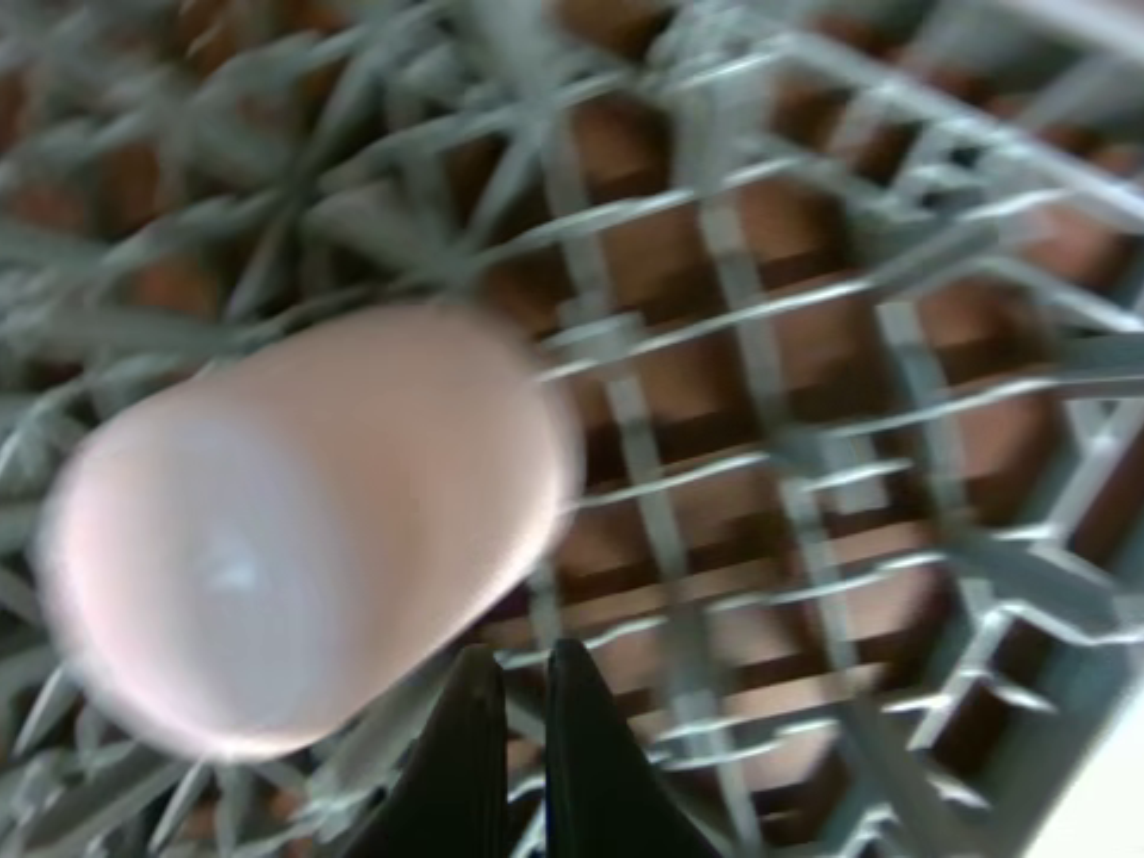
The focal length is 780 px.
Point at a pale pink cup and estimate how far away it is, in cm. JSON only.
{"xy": [306, 511], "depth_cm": 10.8}
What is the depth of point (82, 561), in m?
0.115
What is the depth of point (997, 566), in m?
0.192
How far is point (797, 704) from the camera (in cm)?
21.6
